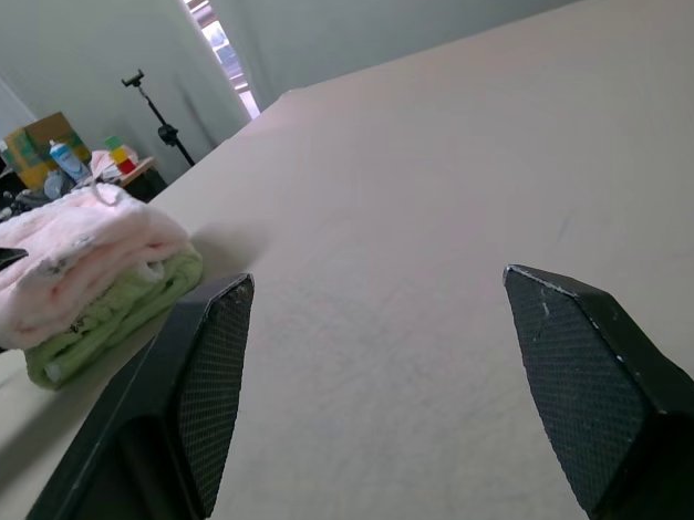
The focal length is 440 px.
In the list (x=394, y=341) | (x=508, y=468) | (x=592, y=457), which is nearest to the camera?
(x=592, y=457)

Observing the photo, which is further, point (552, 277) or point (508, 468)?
point (508, 468)

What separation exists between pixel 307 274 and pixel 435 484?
0.192m

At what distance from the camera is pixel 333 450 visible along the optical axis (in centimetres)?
18.9

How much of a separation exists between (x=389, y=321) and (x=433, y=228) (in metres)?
0.089

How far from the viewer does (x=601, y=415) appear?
0.068m

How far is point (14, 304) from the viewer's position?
1.018 feet

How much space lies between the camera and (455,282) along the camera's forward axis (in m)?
0.248

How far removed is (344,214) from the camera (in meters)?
0.380

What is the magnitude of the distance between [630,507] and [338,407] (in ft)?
0.500

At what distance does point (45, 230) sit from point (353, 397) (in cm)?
31.9

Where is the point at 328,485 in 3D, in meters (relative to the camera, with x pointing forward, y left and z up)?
(0.178, 0.008, -0.093)

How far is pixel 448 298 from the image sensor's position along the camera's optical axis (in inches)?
9.41

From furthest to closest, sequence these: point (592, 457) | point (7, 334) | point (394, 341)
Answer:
point (7, 334) → point (394, 341) → point (592, 457)

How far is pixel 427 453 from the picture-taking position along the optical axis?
17.1 cm

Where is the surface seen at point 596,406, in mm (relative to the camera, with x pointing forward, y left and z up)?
(69, -40, -23)

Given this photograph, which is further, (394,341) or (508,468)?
(394,341)

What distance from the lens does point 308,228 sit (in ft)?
1.283

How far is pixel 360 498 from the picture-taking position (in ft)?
0.551

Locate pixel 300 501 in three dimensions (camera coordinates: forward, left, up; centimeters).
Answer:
(17.7, 1.9, -9.9)

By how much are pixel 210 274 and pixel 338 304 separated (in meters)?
0.177

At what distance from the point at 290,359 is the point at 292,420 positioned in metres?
0.045
